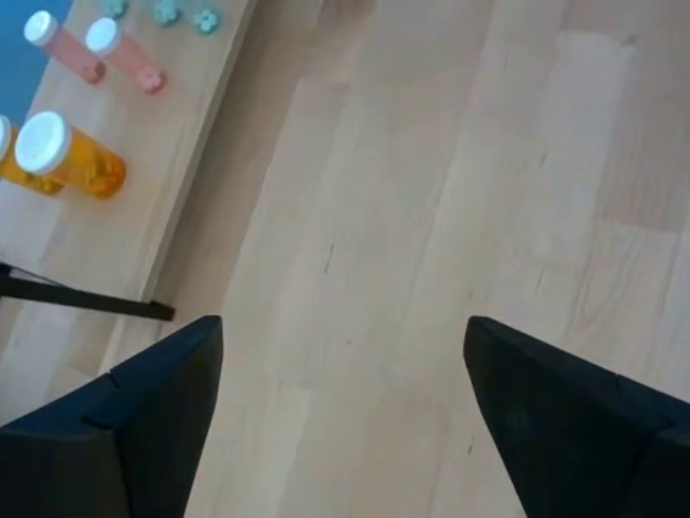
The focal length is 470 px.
What's the move from fingertips to the white cap seen at <45, 135>, per gripper axis? (in cm) Tell me briefly. You'd move 18.5 cm left, 3.0 cm up and 22.9 cm forward.
